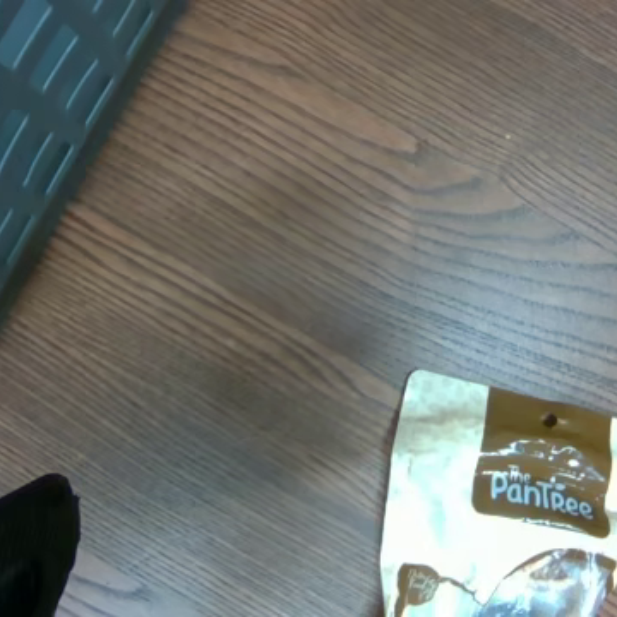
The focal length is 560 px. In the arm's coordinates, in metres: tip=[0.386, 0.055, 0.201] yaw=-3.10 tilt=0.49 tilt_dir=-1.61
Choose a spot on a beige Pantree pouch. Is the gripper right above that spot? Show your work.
Beige Pantree pouch: at (533, 480)
Spot straight below the gripper: (342, 384)
Offset right in the image ≈ 0.097 m
Offset up in the image ≈ -0.046 m
Image right, in the arm's axes = (cos(yaw), sin(yaw)) = (cos(-3.10), sin(-3.10)) = (-0.999, -0.042)
Image up, in the arm's axes = (-sin(yaw), cos(yaw)) = (0.042, -0.999)
Move = offset right × image right + offset up × image up = 0.097 × (-0.999, -0.042) + (-0.046) × (0.042, -0.999) = (-0.099, 0.042) m
Target = tip + move = (0.386, 0.055) + (-0.099, 0.042) = (0.287, 0.097) m
Distance to move = √((-0.099)² + 0.042²) = 0.108 m
Lined up (within 0.02 m)? 0.108 ≥ 0.02, so no
